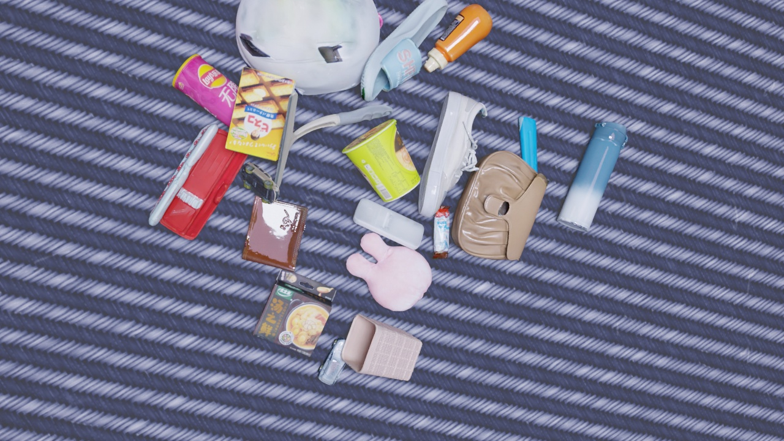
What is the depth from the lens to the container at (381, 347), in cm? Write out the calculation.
Edges: (346, 338), (415, 364)
True size parallel to the image plane ≈ 13.5 cm
Size in pixels = √((415 - 346)² + (364 - 338)²) = 74 px
Focal length ≈ 560 px
Distance = focal length · true size / size in pixels = 560 · 13.5 / 74 = 102.2 cm
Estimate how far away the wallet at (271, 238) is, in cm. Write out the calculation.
Edges: (281, 201), (267, 265)
True size parallel to the image plane ≈ 11.9 cm
Size in pixels = √((281 - 267)² + (265 - 201)²) = 66 px
Distance = focal length · true size / size in pixels = 560 · 11.9 / 66 = 101.0 cm
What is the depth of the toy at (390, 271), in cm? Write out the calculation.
Edges: (360, 240), (428, 288)
True size parallel to the image plane ≈ 15.5 cm
Size in pixels = √((428 - 360)² + (288 - 240)²) = 83 px
Distance = focal length · true size / size in pixels = 560 · 15.5 / 83 = 104.6 cm
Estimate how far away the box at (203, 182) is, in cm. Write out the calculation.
Edges: (227, 131), (167, 228)
True size parallel to the image plane ≈ 19.5 cm
Size in pixels = √((227 - 167)² + (228 - 131)²) = 114 px
Distance = focal length · true size / size in pixels = 560 · 19.5 / 114 = 95.8 cm
